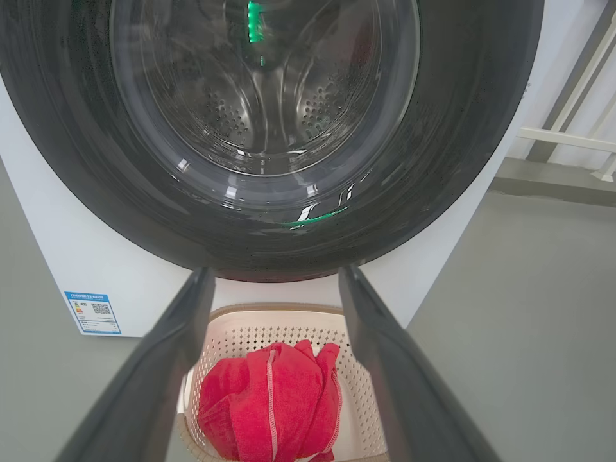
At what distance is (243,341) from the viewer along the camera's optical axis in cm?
51.7

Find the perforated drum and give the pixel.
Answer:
(263,96)

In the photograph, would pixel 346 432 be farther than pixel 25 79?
Yes

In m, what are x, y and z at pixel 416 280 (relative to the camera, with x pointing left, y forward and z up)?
(-0.168, 0.511, -0.076)

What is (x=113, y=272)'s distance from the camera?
17.21 inches

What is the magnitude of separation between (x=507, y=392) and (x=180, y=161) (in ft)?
2.24

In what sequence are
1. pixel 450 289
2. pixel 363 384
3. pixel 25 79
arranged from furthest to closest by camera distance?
1. pixel 450 289
2. pixel 363 384
3. pixel 25 79

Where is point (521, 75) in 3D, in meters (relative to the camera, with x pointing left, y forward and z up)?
(-0.192, 0.293, 0.140)

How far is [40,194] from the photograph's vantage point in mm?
344

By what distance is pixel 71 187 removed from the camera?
0.32 m

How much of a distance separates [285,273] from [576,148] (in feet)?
4.98

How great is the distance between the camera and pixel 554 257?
97.9 centimetres

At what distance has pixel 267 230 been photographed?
0.39 m

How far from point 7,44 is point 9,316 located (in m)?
0.55

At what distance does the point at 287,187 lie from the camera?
0.40 m

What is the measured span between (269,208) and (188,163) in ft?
0.37

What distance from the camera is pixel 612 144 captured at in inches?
49.55

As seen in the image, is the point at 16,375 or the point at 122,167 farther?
the point at 16,375
